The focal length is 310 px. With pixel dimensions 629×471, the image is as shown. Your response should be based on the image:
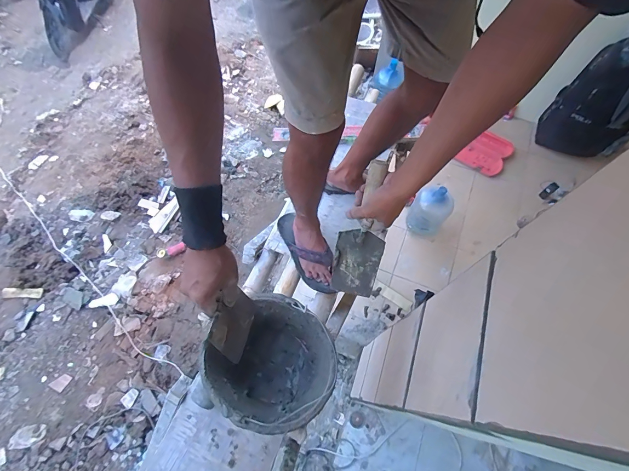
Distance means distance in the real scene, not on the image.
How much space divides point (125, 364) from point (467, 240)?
259.8cm

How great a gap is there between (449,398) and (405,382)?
1.075ft

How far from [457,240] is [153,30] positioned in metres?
2.496

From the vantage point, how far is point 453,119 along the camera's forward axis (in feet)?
1.385

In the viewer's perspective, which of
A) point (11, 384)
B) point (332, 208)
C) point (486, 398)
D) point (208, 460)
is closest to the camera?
point (486, 398)

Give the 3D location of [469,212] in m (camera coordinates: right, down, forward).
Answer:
(1.250, -0.184, 2.530)

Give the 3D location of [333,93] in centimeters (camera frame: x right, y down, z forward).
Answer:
(3.0, -22.2, 49.1)

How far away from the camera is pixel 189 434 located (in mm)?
756

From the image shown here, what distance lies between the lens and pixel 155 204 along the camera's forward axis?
2.599 meters

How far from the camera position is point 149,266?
7.717 ft

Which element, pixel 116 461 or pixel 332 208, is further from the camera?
pixel 116 461

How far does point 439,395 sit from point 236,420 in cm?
41.4

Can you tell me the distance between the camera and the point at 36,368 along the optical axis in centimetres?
204.1

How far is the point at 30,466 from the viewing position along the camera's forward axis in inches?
70.43

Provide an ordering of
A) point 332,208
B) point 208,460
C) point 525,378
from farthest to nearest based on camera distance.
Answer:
1. point 332,208
2. point 208,460
3. point 525,378

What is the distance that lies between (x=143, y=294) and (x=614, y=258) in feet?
8.225

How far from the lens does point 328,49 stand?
0.460m

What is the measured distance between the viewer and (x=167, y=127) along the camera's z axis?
1.238 feet

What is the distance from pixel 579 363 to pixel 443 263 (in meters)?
2.147

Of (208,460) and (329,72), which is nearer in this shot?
(329,72)

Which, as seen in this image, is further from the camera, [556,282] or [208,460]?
[208,460]

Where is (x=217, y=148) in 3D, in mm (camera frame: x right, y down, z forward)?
(-131, -118, 421)

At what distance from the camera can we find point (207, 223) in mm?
443
